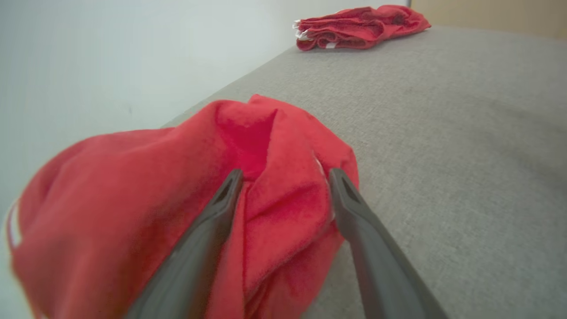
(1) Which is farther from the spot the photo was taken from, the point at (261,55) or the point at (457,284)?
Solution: the point at (261,55)
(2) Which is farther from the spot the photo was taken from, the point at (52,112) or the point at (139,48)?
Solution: the point at (139,48)
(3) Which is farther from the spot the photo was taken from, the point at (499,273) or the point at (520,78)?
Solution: the point at (520,78)
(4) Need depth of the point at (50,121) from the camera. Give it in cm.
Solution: approximately 32.6 centimeters
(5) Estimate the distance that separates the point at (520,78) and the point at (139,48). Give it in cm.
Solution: approximately 55.9 centimeters
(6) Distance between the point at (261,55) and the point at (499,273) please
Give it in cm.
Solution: approximately 59.8 centimeters
